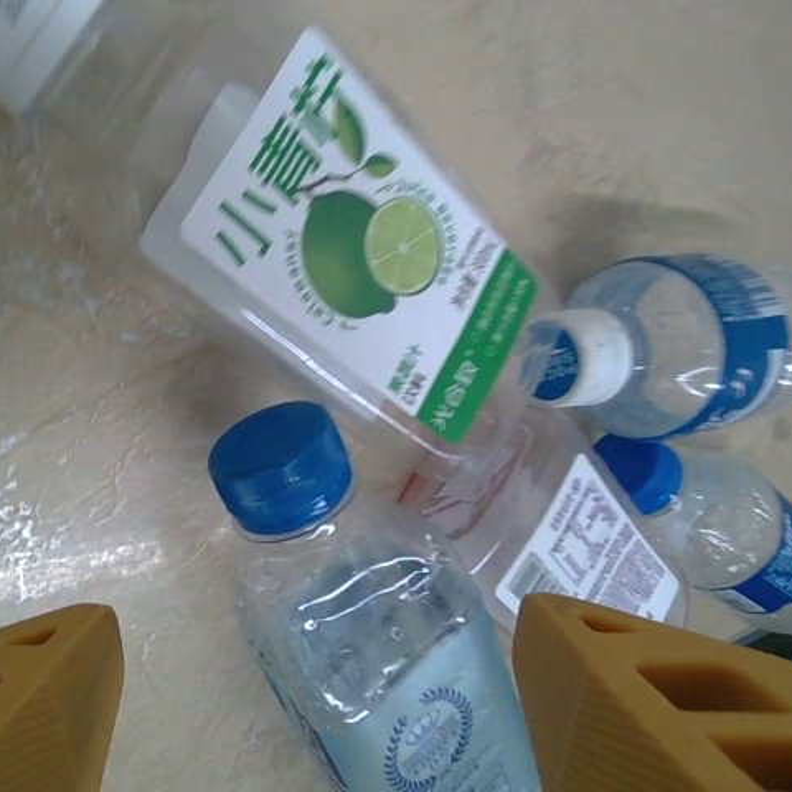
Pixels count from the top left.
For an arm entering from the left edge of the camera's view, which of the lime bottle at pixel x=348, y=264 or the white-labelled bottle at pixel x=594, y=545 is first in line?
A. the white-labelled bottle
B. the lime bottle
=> B
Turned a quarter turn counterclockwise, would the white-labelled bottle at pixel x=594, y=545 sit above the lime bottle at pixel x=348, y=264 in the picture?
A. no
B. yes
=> B
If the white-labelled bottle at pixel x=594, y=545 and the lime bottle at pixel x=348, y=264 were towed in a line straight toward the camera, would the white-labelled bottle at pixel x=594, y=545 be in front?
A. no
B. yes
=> A
